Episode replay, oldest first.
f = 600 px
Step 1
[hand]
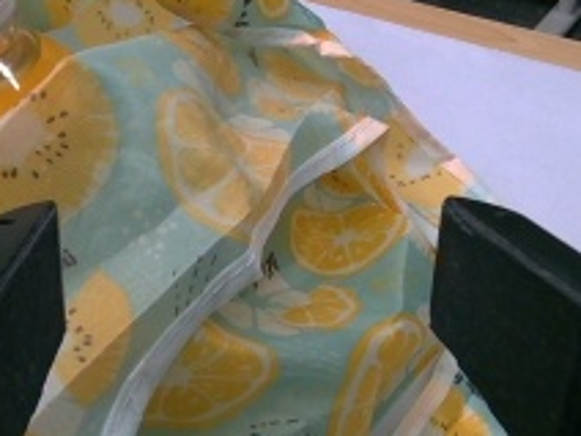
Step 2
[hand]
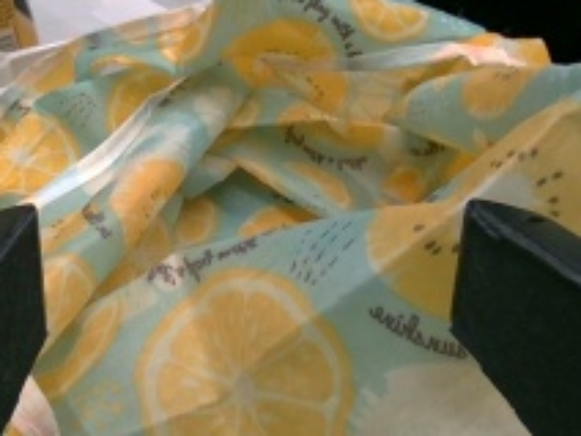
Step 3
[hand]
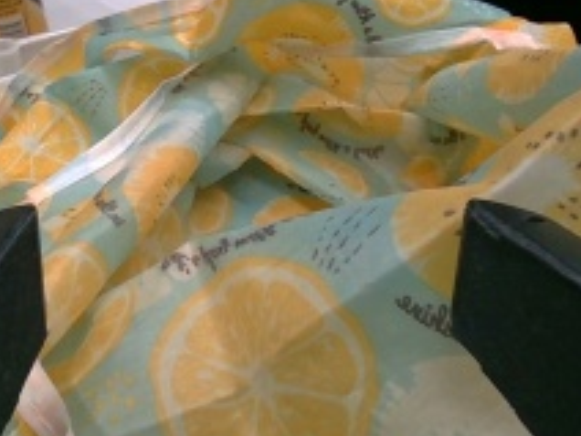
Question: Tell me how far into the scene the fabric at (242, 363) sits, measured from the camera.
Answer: 5.1 inches

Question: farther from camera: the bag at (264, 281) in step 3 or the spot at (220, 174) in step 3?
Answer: the spot at (220, 174) in step 3

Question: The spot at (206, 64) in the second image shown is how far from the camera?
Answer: 9.1 inches

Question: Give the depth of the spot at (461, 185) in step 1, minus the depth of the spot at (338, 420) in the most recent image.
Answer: 4.4 inches

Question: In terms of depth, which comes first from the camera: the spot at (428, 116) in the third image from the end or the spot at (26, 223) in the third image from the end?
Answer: the spot at (26, 223) in the third image from the end

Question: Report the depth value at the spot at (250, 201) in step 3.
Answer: 9.8 inches

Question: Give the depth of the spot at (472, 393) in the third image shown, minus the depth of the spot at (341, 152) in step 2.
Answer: -5.9 inches

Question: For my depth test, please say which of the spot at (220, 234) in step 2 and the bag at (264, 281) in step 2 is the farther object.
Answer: the spot at (220, 234) in step 2

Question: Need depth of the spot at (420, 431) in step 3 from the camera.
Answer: 4.8 inches

